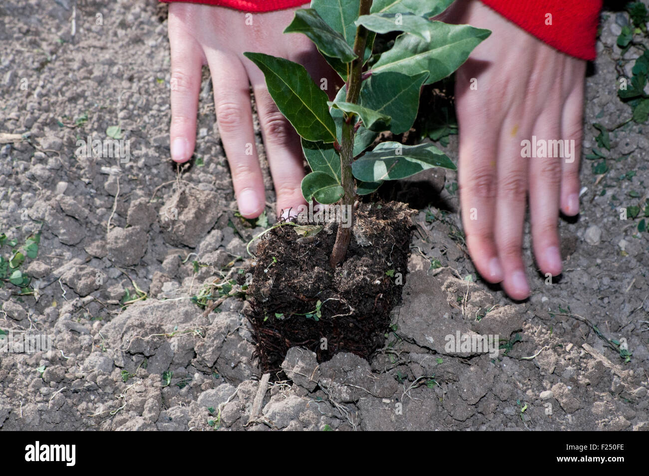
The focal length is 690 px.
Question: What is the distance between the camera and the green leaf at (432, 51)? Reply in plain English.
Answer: The depth is 29.7 cm.

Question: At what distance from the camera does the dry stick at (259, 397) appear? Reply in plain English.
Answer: About 36.6 cm from the camera.

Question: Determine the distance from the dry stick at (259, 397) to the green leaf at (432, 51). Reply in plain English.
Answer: roughly 19.5 cm

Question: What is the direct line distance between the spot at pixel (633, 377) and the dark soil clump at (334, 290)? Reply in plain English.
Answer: Somewhere around 17.5 cm.

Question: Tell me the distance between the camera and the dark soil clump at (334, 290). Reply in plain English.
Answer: Its depth is about 35.5 cm.

